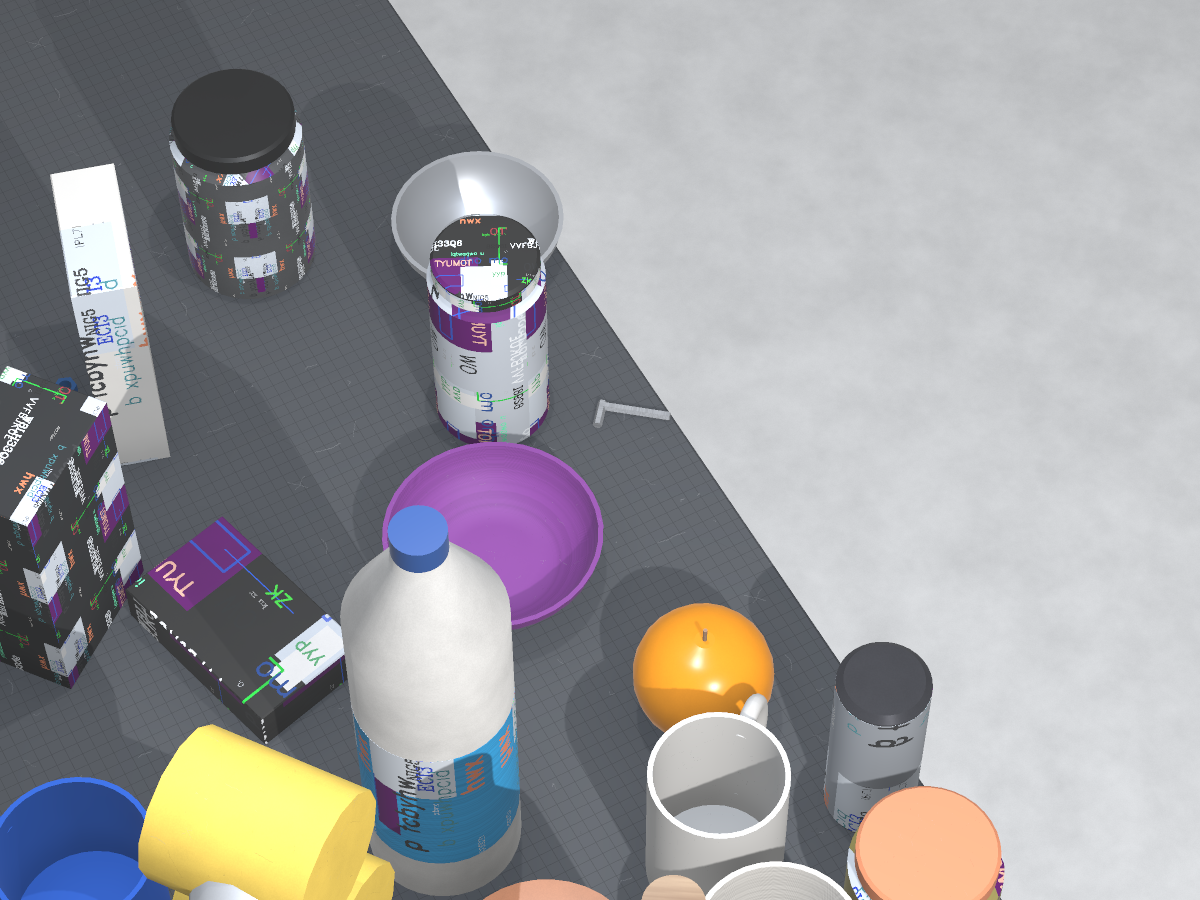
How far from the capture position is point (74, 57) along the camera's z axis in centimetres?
221.0

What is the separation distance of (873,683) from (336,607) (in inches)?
14.20

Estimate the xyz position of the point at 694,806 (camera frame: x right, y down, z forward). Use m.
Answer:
(0.054, 0.205, 1.876)

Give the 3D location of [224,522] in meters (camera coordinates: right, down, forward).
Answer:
(-0.225, 0.044, 1.959)

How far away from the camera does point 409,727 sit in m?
1.694

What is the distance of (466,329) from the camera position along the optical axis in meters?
1.921

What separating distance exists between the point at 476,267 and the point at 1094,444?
1144mm

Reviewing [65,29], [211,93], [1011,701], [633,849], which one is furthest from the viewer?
[1011,701]

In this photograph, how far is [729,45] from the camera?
3200 mm

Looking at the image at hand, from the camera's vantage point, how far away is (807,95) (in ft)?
10.377

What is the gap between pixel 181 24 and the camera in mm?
2227

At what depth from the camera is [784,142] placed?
3.129m

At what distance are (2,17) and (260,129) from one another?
0.329 metres

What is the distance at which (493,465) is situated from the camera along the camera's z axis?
1.992 m

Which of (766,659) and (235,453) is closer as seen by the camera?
(766,659)

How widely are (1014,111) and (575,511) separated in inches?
51.09

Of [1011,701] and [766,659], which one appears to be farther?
[1011,701]
